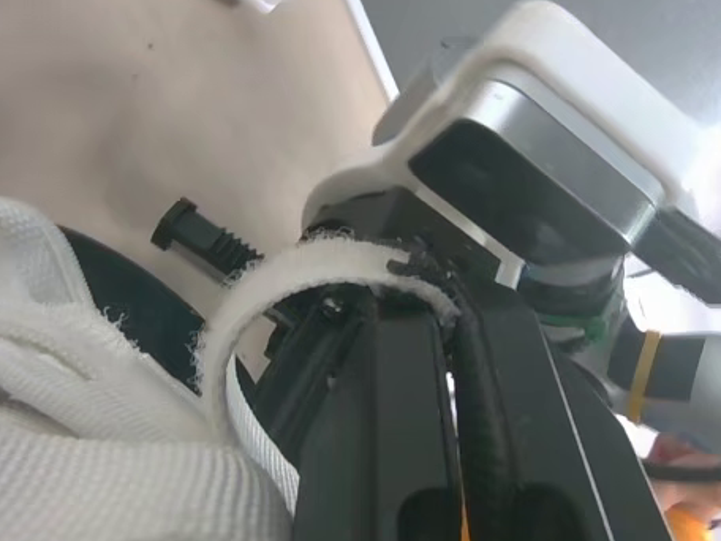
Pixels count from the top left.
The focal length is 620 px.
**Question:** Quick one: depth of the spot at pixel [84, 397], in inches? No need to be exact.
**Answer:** 4 inches

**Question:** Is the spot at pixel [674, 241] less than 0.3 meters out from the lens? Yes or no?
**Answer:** Yes

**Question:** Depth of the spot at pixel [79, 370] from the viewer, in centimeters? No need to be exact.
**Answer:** 10 centimeters

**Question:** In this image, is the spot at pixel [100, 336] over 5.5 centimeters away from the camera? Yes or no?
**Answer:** Yes

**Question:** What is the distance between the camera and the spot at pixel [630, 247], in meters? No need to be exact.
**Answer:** 0.11 meters

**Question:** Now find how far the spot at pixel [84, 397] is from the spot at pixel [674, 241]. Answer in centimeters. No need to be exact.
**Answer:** 11 centimeters

